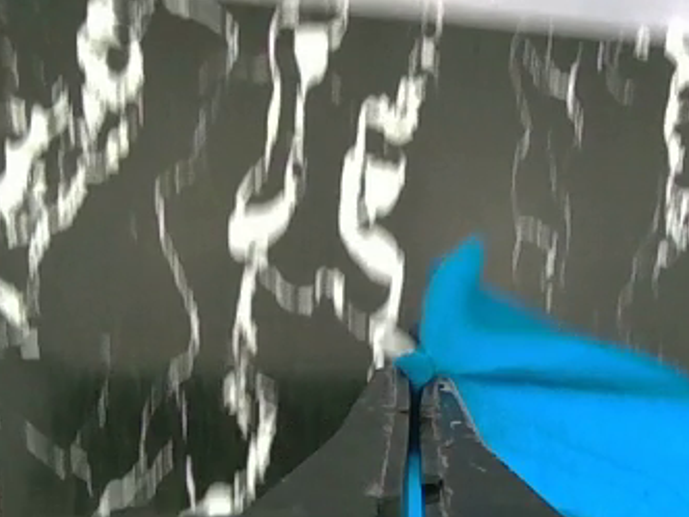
The surface at 538,169 appears at a camera distance of 30.9 cm.
The range from the camera to the surface at 21,356 is 28.5 cm.
Between the surface at 465,30 and the surface at 335,405, the nearer to the camera turns out to be the surface at 335,405.
Relative to the camera, the surface at 187,478 sits at a depth of 27.1 cm.
In camera coordinates, the surface at 663,235 has a depth of 30.0 cm.
The distance between the camera and the surface at 613,183 comes out to 30.7 cm.
